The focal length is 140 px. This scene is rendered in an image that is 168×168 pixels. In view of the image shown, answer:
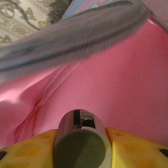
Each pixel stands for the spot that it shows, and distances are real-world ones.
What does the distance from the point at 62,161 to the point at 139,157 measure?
0.037 meters

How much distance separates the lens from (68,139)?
0.223ft

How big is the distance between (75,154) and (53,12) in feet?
1.395

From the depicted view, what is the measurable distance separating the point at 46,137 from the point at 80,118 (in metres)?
0.023

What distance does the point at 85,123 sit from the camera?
0.082 m

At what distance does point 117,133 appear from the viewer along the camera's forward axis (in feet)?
0.270

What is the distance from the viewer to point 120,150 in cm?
6.4

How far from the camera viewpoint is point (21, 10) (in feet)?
1.254

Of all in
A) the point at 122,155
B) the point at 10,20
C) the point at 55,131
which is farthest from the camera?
the point at 10,20

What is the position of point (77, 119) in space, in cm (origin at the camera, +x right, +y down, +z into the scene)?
(-0.4, 2.2, 8.4)

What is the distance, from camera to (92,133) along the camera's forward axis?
0.068 meters

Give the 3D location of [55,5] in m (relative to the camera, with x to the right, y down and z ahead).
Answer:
(-0.081, -0.223, 0.383)

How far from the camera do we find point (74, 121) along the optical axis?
81 mm

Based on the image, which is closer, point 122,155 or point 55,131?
point 122,155

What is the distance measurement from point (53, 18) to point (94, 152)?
1.433 feet

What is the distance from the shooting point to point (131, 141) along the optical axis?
0.239ft

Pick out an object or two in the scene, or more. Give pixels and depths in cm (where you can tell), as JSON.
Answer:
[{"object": "student bag", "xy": [128, 87]}, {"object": "small metal cylinder", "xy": [79, 149], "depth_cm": 6.8}]

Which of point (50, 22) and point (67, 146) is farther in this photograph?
point (50, 22)
